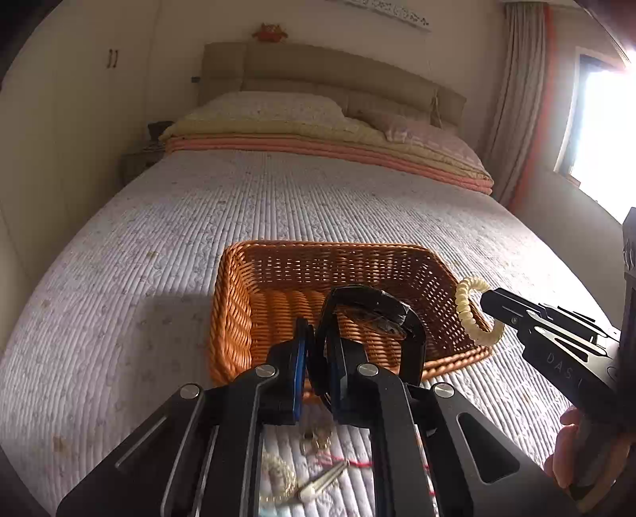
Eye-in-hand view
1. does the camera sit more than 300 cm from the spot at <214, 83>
no
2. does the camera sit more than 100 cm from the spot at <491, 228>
no
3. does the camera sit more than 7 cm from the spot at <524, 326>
yes
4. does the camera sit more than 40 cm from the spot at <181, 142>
yes
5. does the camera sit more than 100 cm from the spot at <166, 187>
no
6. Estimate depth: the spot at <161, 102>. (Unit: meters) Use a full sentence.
Seen from the camera, the spot at <161, 102> lies at a depth of 1.22 m.
